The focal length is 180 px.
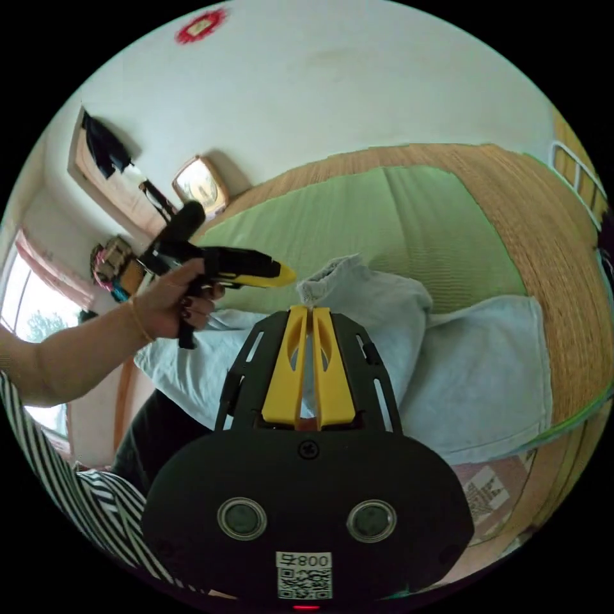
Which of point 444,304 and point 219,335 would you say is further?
point 219,335

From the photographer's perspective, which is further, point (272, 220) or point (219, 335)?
point (272, 220)

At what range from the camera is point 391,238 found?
40.3cm

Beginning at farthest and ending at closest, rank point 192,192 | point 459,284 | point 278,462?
1. point 192,192
2. point 459,284
3. point 278,462

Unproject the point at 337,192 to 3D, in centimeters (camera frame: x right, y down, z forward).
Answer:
(9.7, -45.1, 58.9)

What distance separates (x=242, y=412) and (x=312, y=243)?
516mm

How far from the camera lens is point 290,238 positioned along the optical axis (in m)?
0.57

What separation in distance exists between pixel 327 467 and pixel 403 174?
784 millimetres

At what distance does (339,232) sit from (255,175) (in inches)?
36.81

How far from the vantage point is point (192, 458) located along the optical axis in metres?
0.04

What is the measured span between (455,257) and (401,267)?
13.2cm

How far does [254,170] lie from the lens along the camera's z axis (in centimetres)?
92.5

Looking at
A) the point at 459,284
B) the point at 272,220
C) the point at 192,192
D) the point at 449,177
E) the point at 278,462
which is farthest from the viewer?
the point at 192,192

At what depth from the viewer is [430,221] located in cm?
37.5

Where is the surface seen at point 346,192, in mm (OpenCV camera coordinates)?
(127, -430, 561)

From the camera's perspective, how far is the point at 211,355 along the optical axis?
0.46 m

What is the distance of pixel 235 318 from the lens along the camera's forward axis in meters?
0.48

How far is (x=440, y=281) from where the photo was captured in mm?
308

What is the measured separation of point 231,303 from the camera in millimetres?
543

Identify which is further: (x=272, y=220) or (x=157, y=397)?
(x=272, y=220)

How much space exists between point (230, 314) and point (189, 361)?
21.0 cm

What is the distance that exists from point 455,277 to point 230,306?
600 mm

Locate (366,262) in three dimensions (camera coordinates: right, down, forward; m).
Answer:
(0.128, -0.118, 0.405)
